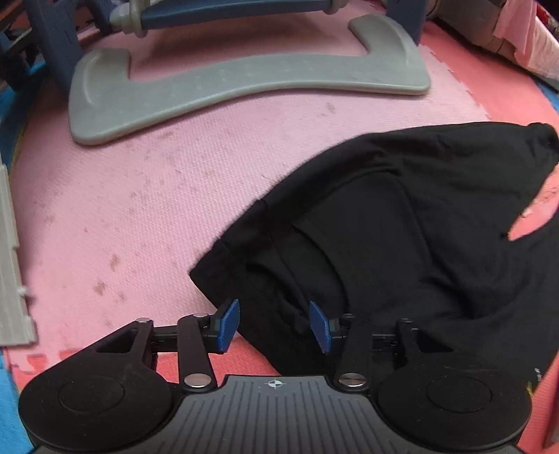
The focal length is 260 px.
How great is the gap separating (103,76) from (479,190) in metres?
0.594

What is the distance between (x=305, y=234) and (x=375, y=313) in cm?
9.9

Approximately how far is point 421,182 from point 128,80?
1.468ft

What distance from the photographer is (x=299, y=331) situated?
20.0cm

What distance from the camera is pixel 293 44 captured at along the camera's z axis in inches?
14.28

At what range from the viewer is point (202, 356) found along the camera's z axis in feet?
0.240

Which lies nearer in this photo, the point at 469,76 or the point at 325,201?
the point at 325,201

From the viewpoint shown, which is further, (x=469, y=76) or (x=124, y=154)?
(x=469, y=76)

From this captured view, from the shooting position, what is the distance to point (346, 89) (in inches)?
12.54

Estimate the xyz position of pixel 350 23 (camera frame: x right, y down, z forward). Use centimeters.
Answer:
(15.7, -47.0, 40.6)

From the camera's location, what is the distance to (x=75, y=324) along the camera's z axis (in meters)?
0.206

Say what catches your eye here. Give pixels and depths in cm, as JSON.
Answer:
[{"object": "pink foam puzzle-tile floor mat", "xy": [139, 209], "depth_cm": 25.0}, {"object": "curved grey plastic base plate", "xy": [244, 83], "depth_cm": 30.2}]

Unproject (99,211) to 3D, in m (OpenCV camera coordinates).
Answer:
(-0.197, -0.036, 0.246)

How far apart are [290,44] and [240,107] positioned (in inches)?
7.70

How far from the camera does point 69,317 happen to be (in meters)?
0.207

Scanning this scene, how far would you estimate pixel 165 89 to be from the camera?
299 millimetres

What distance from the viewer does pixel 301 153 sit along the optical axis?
28.1 centimetres

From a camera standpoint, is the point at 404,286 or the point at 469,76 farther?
the point at 469,76
